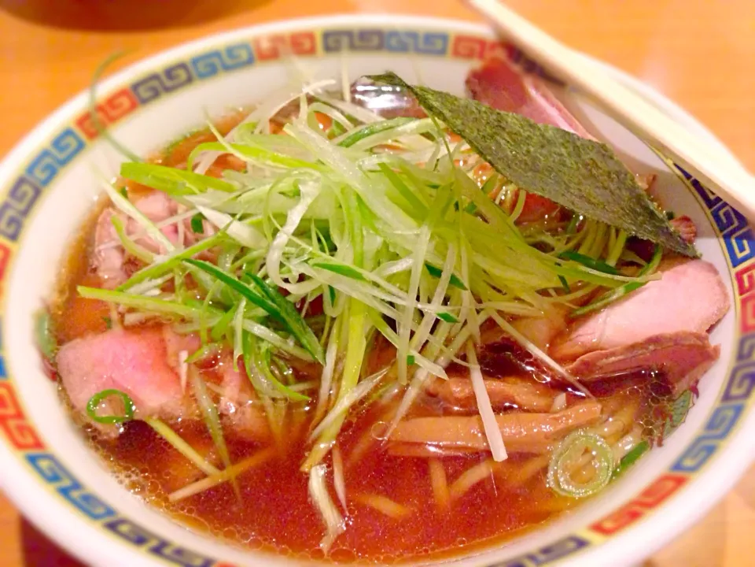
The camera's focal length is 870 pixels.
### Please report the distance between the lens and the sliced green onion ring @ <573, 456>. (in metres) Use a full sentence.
In camera coordinates, the sliced green onion ring @ <573, 456> has a depth of 0.221 m.

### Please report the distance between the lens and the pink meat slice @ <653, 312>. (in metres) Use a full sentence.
In camera coordinates, the pink meat slice @ <653, 312> has a depth of 0.226 m.

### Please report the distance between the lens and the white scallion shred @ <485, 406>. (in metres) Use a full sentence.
In camera coordinates, the white scallion shred @ <485, 406> has a depth of 0.223 m.

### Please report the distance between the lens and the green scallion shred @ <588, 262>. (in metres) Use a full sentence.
In camera coordinates, the green scallion shred @ <588, 262> has a depth of 0.228 m.

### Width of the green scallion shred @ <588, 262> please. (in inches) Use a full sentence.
From the image, the width of the green scallion shred @ <588, 262> is estimated at 0.1 in.

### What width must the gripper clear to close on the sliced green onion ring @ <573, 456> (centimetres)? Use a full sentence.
The breadth of the sliced green onion ring @ <573, 456> is about 1.8 cm.

